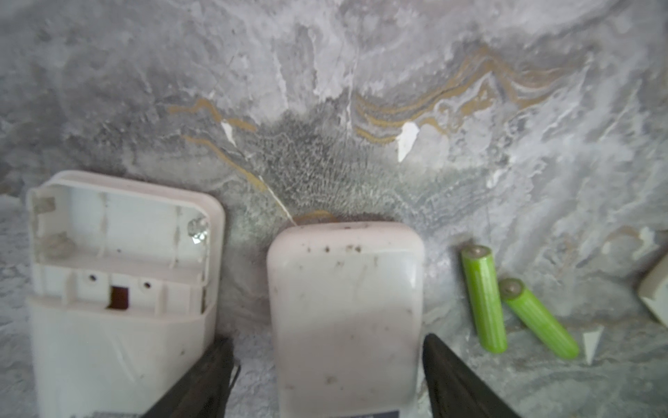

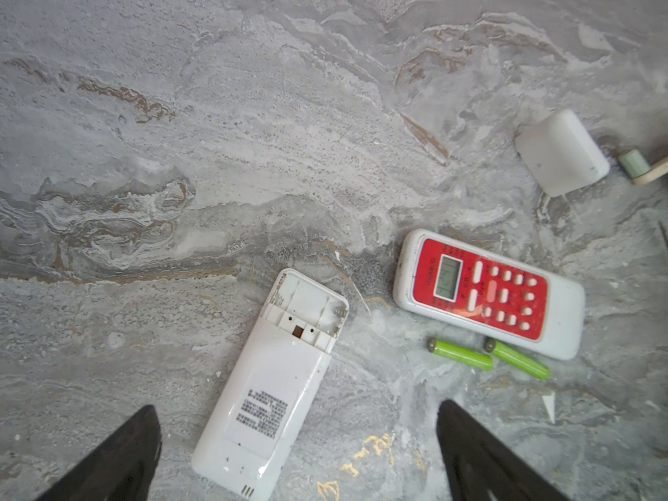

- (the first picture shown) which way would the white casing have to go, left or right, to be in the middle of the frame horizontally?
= right
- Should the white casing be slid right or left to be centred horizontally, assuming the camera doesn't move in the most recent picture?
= left
